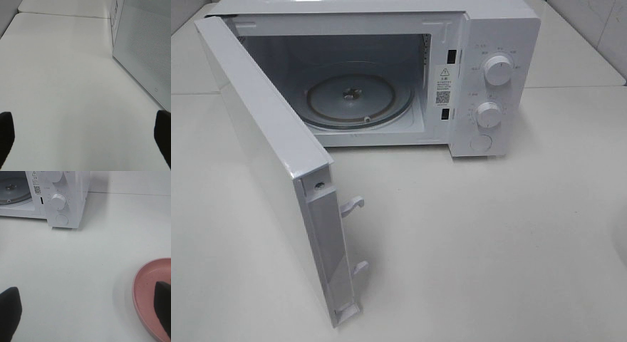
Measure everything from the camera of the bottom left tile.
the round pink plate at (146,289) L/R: right
